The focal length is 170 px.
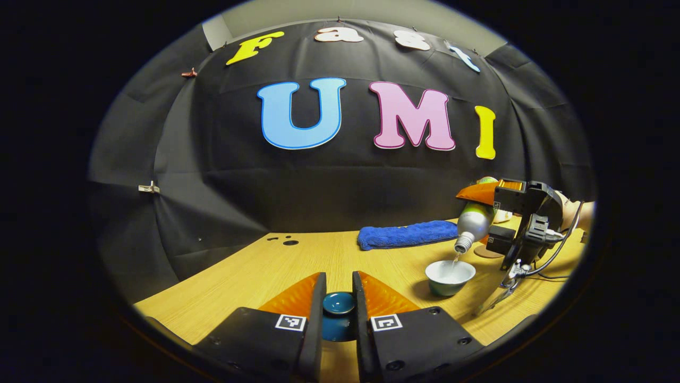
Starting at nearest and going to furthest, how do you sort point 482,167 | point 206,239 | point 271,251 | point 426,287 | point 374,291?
point 374,291 < point 426,287 < point 271,251 < point 206,239 < point 482,167

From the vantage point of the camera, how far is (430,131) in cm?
57.4

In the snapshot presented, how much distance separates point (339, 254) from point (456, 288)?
34.1 cm

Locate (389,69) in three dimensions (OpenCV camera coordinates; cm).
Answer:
(19.0, -59.3, 50.6)

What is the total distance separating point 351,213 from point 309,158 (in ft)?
0.92

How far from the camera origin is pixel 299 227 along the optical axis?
2.172 feet

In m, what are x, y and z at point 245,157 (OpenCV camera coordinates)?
(-0.356, -0.157, 0.539)

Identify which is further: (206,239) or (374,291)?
(206,239)

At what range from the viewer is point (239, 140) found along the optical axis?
517mm

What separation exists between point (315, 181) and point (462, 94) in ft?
2.76

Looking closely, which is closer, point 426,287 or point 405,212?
point 426,287

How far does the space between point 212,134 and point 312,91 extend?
429 mm

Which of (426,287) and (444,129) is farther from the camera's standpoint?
(444,129)

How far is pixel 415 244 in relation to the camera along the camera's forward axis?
1.508 ft

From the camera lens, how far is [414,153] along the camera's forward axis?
0.60 m

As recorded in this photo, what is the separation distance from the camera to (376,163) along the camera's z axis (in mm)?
605

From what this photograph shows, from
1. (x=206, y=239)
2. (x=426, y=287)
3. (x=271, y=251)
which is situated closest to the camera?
(x=426, y=287)

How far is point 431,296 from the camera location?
19.8cm

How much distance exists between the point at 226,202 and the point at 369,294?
679mm

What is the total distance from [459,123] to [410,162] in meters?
0.34

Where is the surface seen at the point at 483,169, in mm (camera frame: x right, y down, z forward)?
(691, -145, 624)

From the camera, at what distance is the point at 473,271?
17.1cm

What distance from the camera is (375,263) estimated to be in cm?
38.0
